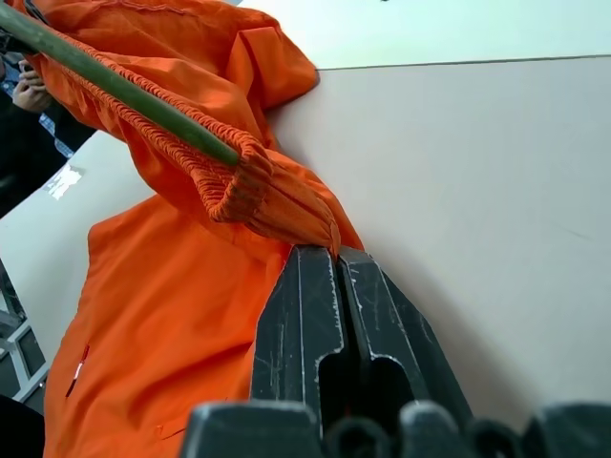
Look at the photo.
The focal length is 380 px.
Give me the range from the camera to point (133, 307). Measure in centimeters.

~25.6 centimeters

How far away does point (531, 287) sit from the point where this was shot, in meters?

~0.169 meters

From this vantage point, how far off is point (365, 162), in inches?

~10.6 inches

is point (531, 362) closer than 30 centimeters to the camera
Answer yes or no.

Yes

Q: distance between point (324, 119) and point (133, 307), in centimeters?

~21.6 centimeters

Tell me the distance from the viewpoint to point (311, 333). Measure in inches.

~2.3 inches

